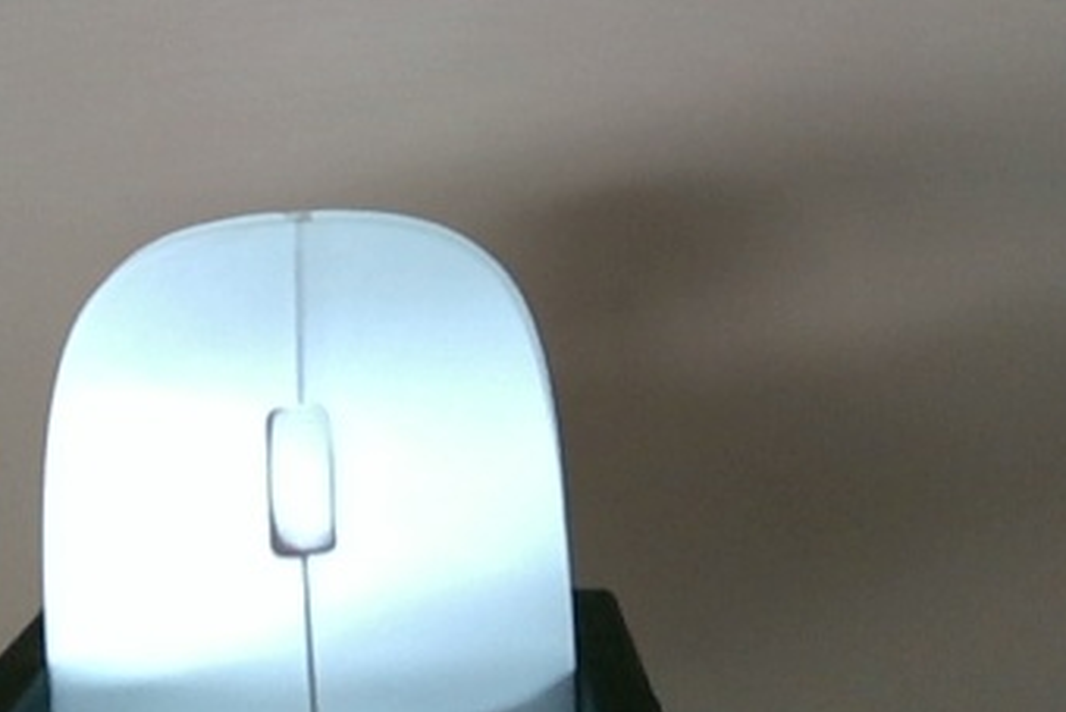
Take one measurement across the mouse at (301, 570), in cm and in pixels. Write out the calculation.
Actual size: about 5.5 cm
Edges: (46, 577), (570, 563)
Size in the image = sqrt((570 - 46)^2 + (577 - 563)^2) = 524 px
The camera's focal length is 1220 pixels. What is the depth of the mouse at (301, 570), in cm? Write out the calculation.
Depth = focal length * actual size / size in the image = 1220 * 5.5 / 524 = 12.8 cm
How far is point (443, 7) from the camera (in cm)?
26.9
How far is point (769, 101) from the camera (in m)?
0.264
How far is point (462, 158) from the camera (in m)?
0.273
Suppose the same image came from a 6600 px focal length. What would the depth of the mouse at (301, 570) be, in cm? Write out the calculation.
Depth = focal length * actual size / size in the image = 6600 * 5.5 / 524 = 69.3 cm
